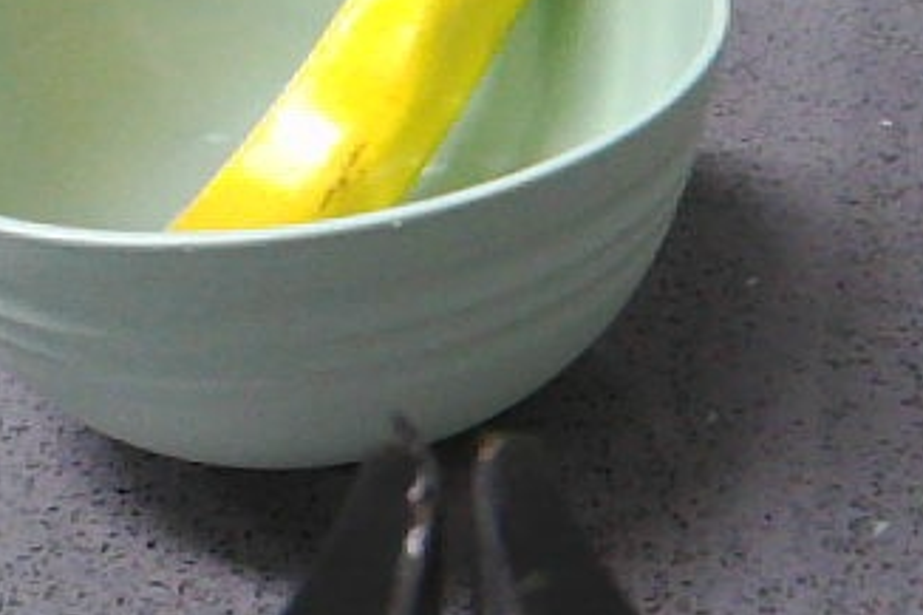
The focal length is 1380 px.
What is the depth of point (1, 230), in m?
0.24
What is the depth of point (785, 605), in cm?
27.5
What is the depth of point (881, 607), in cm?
27.3
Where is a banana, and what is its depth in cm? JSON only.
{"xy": [372, 103], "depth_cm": 34.6}
